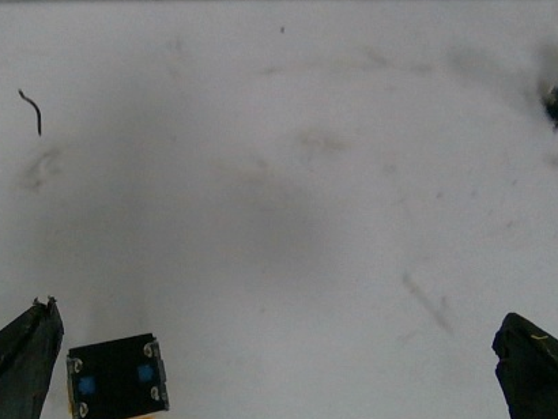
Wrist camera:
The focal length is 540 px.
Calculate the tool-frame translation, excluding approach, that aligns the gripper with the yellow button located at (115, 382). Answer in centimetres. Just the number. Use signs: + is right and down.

[-4.9, 9.4]

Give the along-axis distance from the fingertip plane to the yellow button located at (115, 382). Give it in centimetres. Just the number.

6.4

